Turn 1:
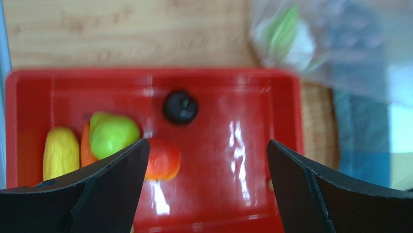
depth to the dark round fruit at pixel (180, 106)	33.8 cm.
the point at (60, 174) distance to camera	31.4 cm.
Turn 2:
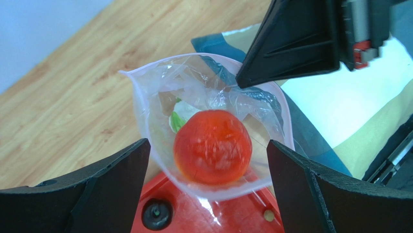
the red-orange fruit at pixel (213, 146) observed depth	17.2 cm.
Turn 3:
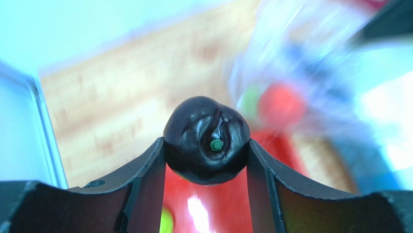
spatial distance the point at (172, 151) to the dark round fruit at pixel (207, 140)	2.4 cm.
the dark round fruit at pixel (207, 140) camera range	14.1 cm.
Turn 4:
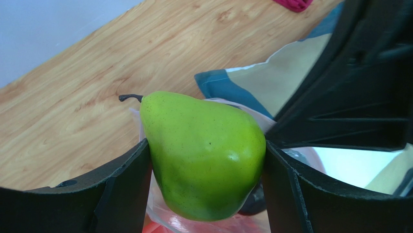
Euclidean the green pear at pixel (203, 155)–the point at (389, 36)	9.7 cm.
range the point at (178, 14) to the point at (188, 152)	48.5 cm.
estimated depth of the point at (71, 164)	40.9 cm.
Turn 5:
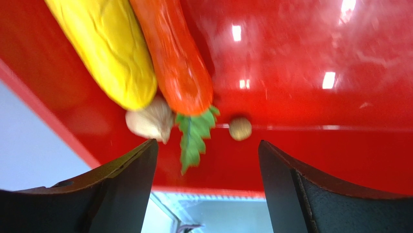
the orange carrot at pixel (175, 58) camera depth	14.4 cm.
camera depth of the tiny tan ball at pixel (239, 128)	21.8 cm.
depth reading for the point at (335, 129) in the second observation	34.8 cm.
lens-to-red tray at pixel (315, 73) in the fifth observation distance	17.6 cm.
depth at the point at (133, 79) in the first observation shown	32.3 cm.
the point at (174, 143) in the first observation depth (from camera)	39.2 cm.
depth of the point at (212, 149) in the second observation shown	17.2 cm.
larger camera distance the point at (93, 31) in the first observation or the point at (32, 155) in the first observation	The point at (93, 31) in the first observation.
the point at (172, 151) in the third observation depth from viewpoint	13.9 cm.
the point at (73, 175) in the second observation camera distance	8.3 cm.
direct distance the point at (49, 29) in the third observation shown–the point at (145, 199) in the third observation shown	56.4 cm.
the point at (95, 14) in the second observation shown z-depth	51.0 cm.
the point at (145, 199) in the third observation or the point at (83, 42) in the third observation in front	The point at (145, 199) in the third observation.
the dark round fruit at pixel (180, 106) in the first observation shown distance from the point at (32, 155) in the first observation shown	23.4 cm.
